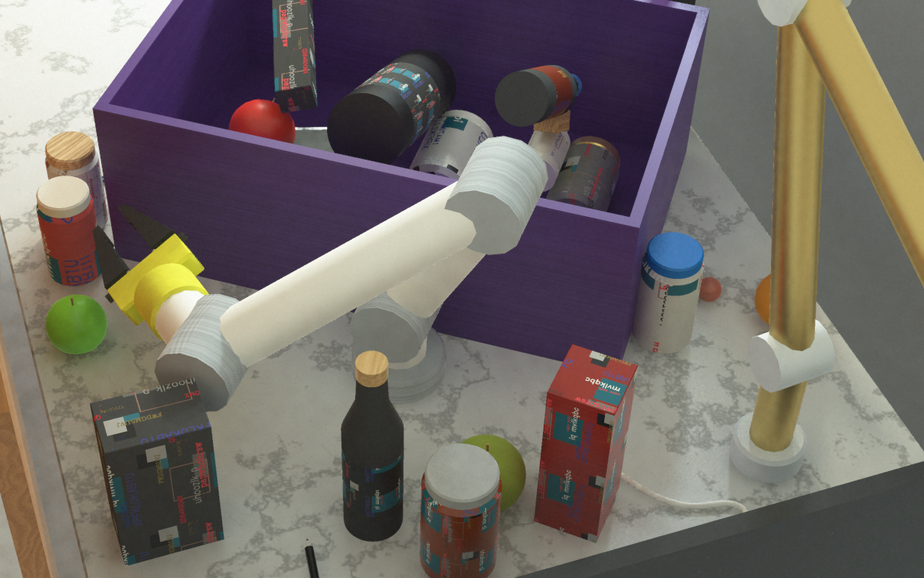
Q1. Can you measure the box @ <159, 470> to the jar @ <587, 174>? (Unit: m) Leave out the unit.
A1. 0.66

Q2. How far is it from pixel <210, 25> over to pixel <876, 87>? (Unit: m) Leave out the unit.
A2. 0.94

Q3. Distance to the jar @ <587, 174> exceeds distance to the box @ <159, 470> by how much? (Unit: m) Leave out the unit.
A3. 0.40

Q4. depth from camera for pixel <210, 25>
(Unit: m) Leave out the unit.
A4. 2.02

Q5. quick check: pixel <876, 87> or pixel <702, 446> closer to cam?
A5. pixel <876, 87>

Q6. Is pixel <66, 558> more remote from the camera than pixel <108, 137>? (yes/no)
A6. Yes.

Q7. Tell me how far into the scene pixel <63, 144> sits, measured from the camera. (Unit: m) Leave out the unit.
A7. 1.88

Q8. what depth is pixel <280, 207> at
(Unit: m) Leave out the unit.
A8. 1.79

